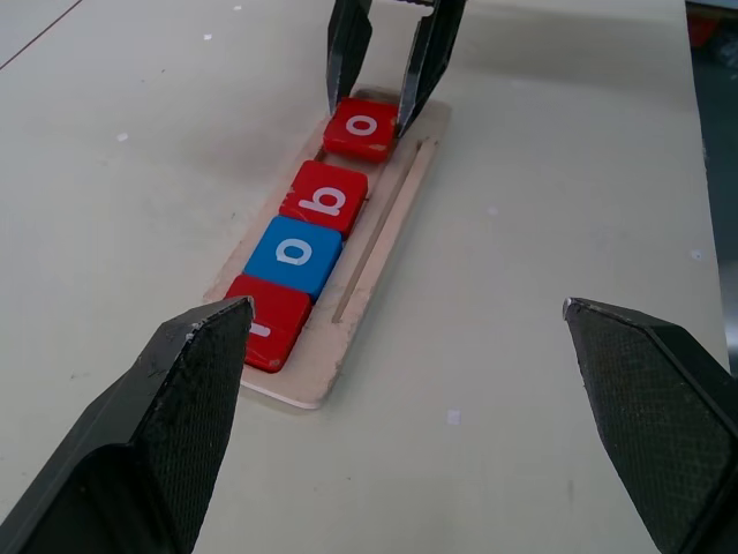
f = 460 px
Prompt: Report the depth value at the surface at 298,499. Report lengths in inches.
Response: From the lens, the surface at 298,499 is about 5.9 in away.

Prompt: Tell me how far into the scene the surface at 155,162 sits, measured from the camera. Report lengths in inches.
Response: Looking through the camera, the surface at 155,162 is about 9.0 in away.

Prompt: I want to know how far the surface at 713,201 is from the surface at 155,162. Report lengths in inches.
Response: A string stretched from the surface at 713,201 to the surface at 155,162 would measure 11.1 in.

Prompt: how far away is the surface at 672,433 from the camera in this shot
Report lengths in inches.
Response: The estimated depth of the surface at 672,433 from the camera is 2.7 in.

